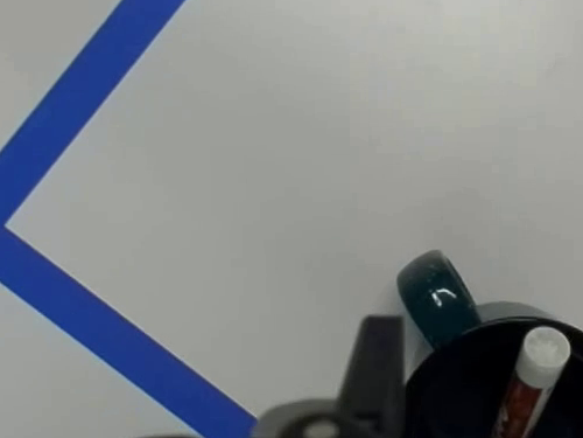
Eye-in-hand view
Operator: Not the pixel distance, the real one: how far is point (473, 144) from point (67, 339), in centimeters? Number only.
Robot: 23
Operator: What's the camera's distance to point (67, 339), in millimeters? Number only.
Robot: 456
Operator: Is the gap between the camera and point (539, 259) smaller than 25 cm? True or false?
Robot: false
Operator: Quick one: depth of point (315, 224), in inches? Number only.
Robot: 17
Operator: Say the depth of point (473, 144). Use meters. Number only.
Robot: 0.42
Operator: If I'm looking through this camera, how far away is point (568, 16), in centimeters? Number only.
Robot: 41
